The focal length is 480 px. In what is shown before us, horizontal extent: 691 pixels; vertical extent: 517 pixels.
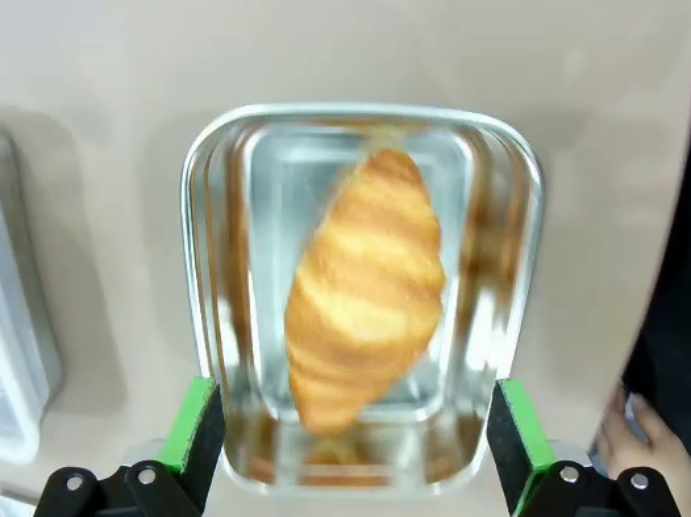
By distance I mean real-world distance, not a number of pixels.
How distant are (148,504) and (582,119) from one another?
0.734 ft

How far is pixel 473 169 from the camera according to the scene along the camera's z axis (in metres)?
0.204

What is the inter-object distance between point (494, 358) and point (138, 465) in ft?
0.494

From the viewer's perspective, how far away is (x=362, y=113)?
149mm

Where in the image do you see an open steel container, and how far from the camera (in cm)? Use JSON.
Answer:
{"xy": [217, 325], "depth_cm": 19.4}

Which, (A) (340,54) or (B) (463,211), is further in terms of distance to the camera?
(B) (463,211)

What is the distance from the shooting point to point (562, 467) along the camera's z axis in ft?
0.286

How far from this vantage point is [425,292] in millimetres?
188

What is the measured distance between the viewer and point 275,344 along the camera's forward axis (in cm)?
24.3

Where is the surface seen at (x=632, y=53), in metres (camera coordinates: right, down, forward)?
(0.137, -0.099, 0.185)

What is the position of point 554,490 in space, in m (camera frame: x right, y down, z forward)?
(0.041, 0.046, 0.080)

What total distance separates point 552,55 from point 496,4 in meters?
0.034

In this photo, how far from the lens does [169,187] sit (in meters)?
0.214

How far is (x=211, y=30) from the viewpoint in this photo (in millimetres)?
186

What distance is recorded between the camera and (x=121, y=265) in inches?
9.03

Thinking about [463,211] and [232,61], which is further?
[463,211]

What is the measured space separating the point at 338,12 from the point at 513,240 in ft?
0.389

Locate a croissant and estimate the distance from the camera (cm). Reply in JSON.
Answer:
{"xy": [365, 291], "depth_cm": 18.2}
